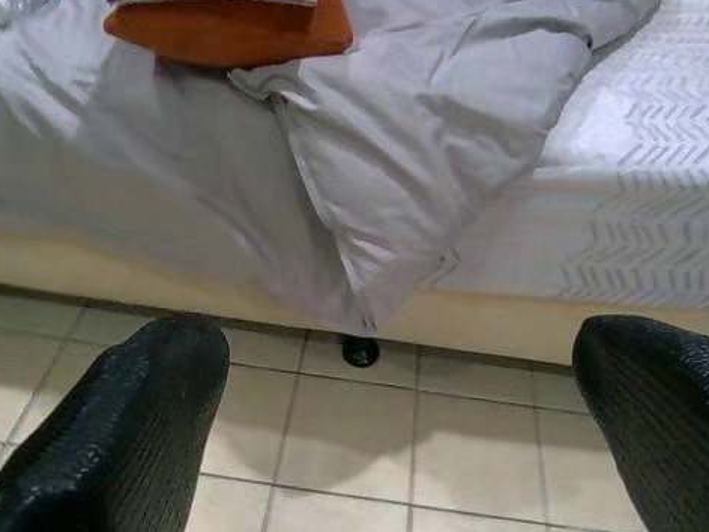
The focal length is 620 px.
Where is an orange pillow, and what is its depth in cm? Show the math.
Pixel: (220, 33)
Opposite edges: (150, 49), (342, 1)
Span in the image = √((342 − 150)² + (49 − 1)²) = 198 px
Physical span ≈ 19.6 cm
Distance = focal length × physical span ÷ span in the image = 620 × 19.6 ÷ 198 = 61.4 cm
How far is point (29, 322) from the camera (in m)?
0.980
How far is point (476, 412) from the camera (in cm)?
91.6
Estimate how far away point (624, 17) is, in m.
0.782
